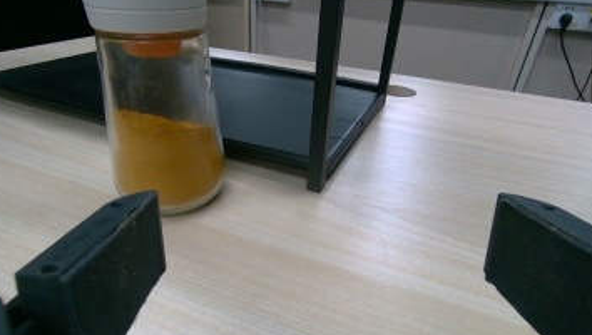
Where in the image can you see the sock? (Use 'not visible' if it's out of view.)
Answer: not visible
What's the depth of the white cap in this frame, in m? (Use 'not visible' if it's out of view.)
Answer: 0.190
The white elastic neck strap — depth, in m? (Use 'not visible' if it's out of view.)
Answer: not visible
